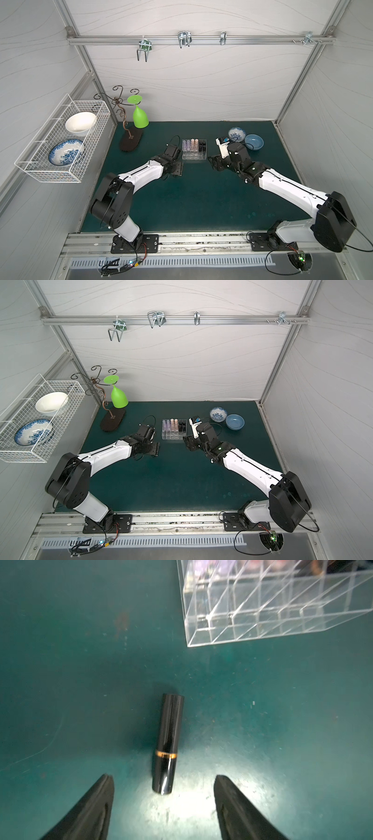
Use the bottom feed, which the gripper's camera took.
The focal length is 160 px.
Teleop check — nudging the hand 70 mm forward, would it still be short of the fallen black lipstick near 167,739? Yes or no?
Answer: no
